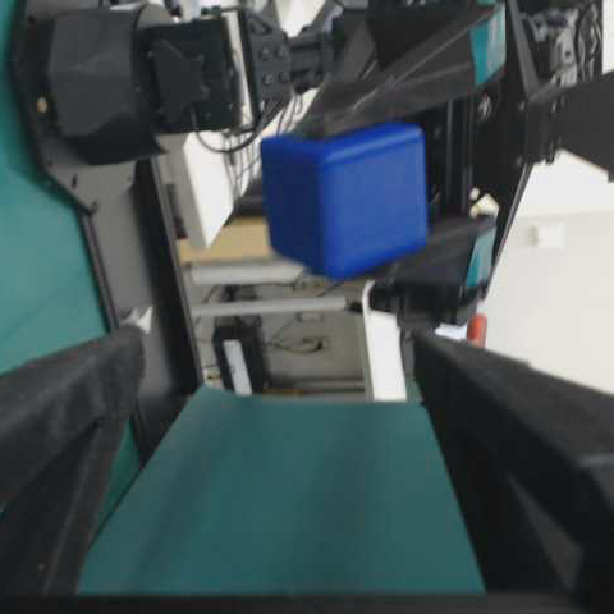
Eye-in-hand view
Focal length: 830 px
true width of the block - 2.1 inches
